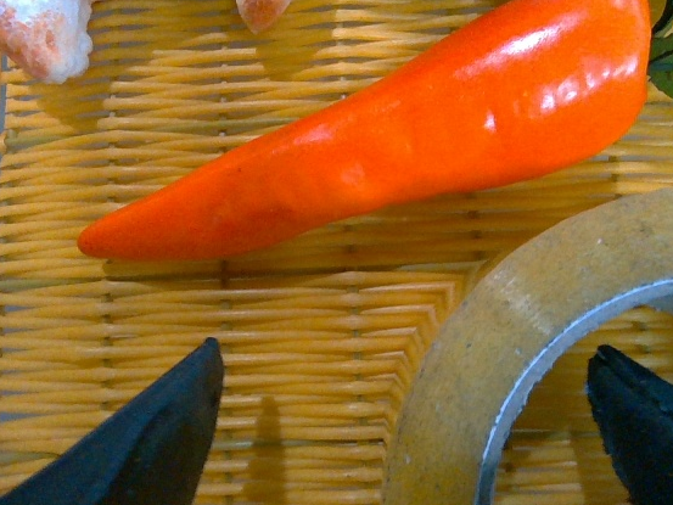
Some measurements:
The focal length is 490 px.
Camera distance of the tape at <540, 286>? Answer in millimeters.
76 millimeters.
Which is nearer to the camera, would you say: point <444, 246> or point <567, 147>?
Point <567, 147>.
distance camera point <23, 117>
Answer in millimeters.
150 millimeters.
Need depth of point <88, 276> from the camera. Answer in millimeters.
140 millimeters.
distance camera point <381, 11>
Answer in millimeters.
144 millimeters.
Point <69, 314> or point <334, 195>, farther from camera?
Point <69, 314>.
Straight-line distance, the tape at <540, 286> to point <334, 195>? Answer in millimeters.
52 millimeters.
